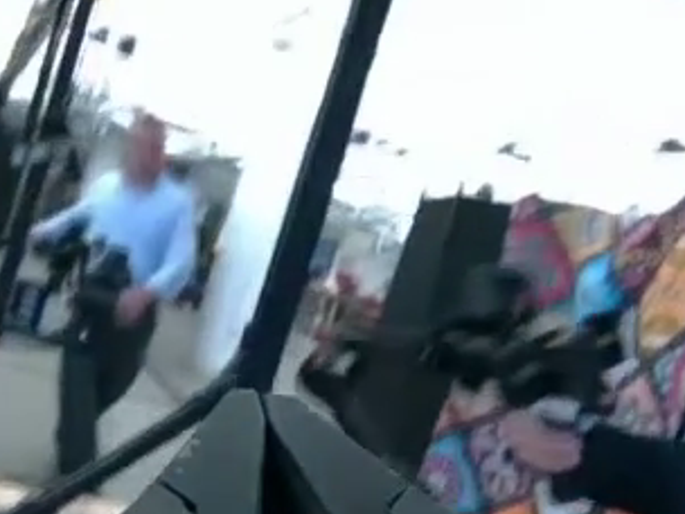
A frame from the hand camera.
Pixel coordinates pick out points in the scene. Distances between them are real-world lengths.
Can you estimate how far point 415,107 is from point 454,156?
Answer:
~38 cm
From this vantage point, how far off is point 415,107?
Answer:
~430 cm
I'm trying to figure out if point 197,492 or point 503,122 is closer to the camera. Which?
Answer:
point 197,492
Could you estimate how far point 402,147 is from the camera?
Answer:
~438 cm
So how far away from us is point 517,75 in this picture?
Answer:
~427 cm
